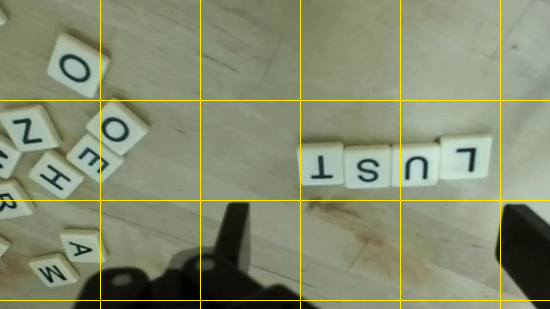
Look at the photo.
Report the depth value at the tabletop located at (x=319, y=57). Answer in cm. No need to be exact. ~17 cm.
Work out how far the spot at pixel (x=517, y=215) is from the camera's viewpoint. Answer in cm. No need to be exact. ~15 cm.
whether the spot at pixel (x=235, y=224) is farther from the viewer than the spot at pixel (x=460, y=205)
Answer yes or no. No.
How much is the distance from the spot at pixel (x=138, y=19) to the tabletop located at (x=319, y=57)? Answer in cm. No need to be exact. ~7 cm.
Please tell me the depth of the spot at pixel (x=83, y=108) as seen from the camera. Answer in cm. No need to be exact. ~19 cm.
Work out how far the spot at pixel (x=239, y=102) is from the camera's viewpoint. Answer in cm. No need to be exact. ~18 cm.
